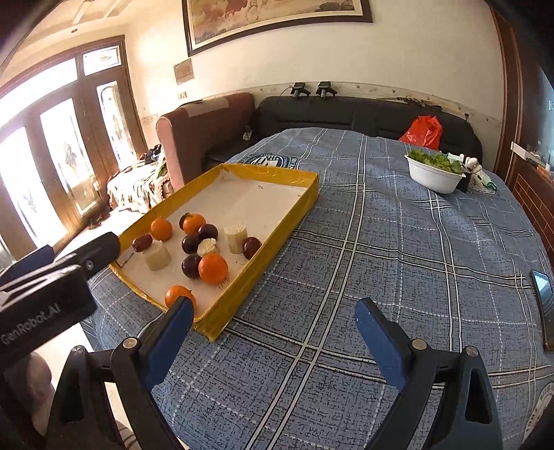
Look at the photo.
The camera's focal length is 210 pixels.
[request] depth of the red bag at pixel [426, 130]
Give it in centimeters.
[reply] 79.7
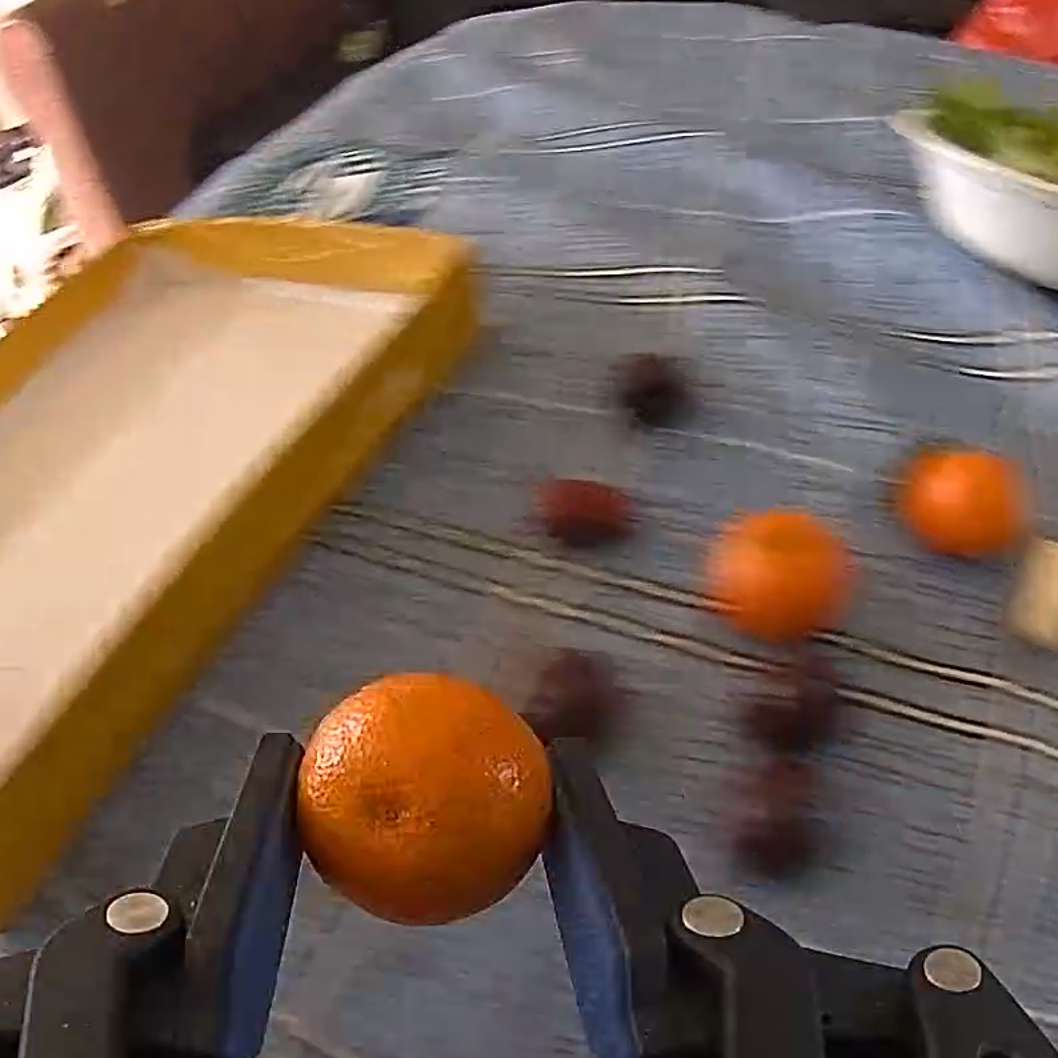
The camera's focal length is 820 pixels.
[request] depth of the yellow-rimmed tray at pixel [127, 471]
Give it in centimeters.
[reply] 34.1
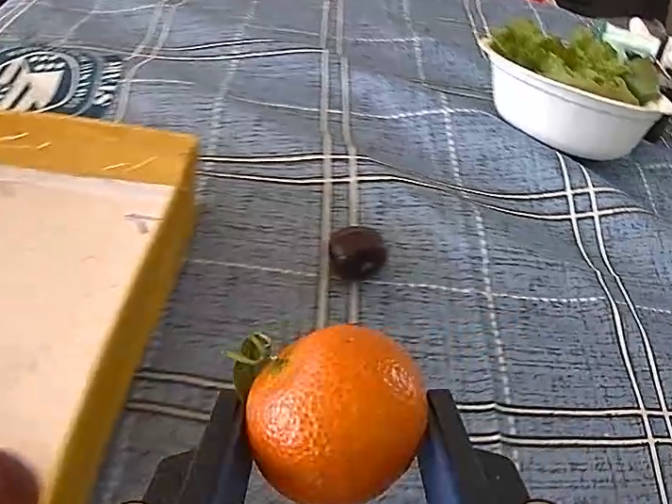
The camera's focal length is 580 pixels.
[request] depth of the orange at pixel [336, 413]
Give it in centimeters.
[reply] 9.7
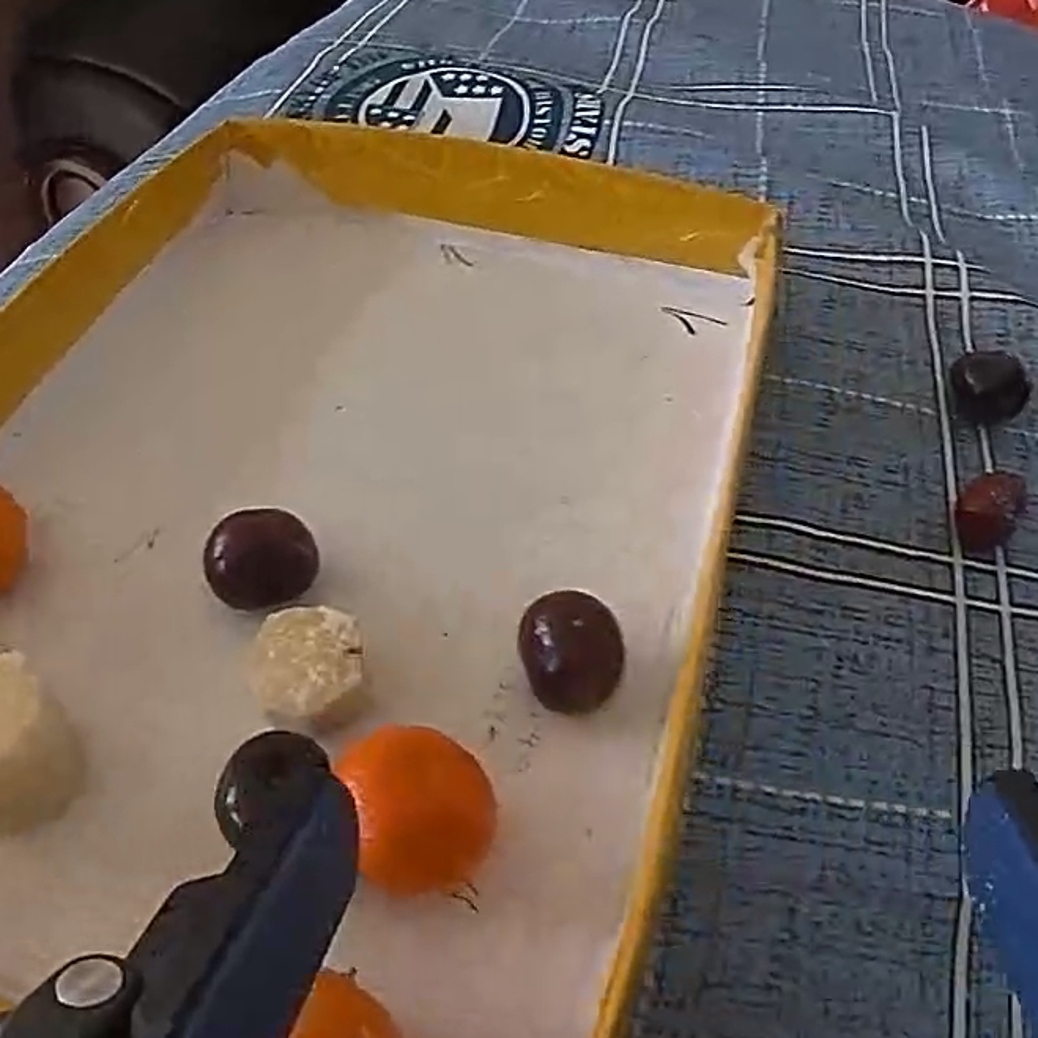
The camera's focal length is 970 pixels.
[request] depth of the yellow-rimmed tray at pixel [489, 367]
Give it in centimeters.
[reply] 31.5
